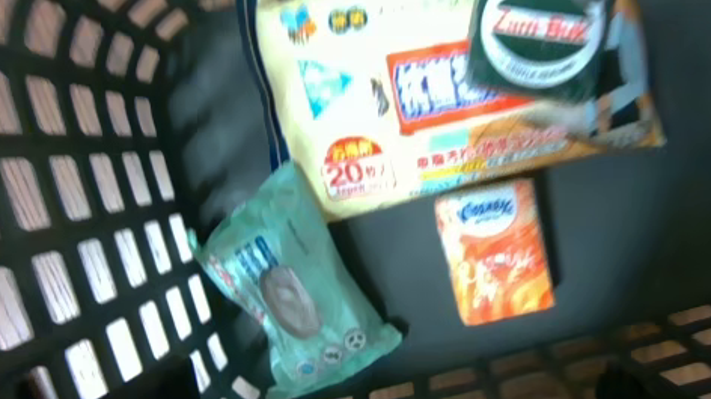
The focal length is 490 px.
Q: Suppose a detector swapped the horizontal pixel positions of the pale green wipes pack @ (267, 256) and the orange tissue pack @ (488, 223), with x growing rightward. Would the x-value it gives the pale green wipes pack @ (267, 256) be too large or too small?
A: too large
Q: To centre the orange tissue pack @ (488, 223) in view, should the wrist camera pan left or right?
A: right
